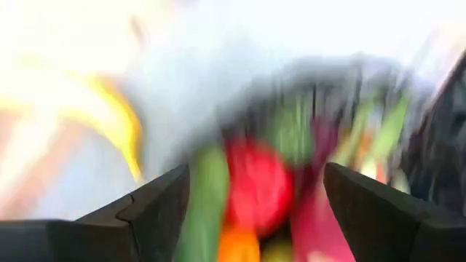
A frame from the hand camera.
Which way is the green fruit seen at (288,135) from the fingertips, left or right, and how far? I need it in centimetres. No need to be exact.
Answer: 3 centimeters to the right
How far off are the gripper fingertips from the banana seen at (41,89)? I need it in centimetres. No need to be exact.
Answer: 23 centimeters
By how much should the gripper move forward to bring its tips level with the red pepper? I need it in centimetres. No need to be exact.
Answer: 7 centimeters
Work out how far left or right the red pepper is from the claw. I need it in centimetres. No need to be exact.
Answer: 1 centimeter to the right
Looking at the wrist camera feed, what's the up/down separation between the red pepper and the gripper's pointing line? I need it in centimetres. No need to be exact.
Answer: 6 centimeters down
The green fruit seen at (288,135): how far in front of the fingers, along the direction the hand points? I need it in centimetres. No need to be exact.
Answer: 9 centimeters
